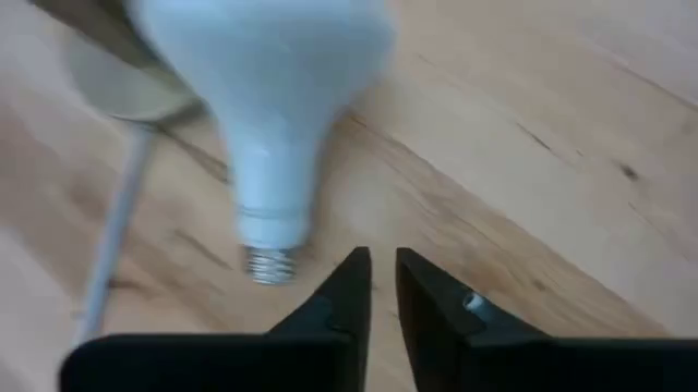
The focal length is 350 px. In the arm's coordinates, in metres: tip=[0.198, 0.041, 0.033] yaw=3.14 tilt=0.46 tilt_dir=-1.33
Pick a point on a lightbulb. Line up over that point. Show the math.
Lightbulb: pixel (221, 44)
Where the gripper would land: (386, 245)
Error right in the image ≈ -0.048 m
Error up in the image ≈ 0.065 m
Image right, in the arm's axes = (cos(yaw), sin(yaw)) = (cos(3.14), sin(3.14)) = (-1.000, 0.002)
Image up, in the arm's axes = (-sin(yaw), cos(yaw)) = (-0.002, -1.000)
Move = error right × image right + error up × image up = -0.048 × (-1.000, 0.002) + 0.065 × (-0.002, -1.000) = (0.048, -0.065) m
Goal = tip + move = (0.198, 0.041) + (0.048, -0.065) = (0.246, -0.024) m
Length of the move = √(0.048² + (-0.065)²) = 0.081 m
Lined up already (within 0.02 m)? 0.081 ≥ 0.02, so no
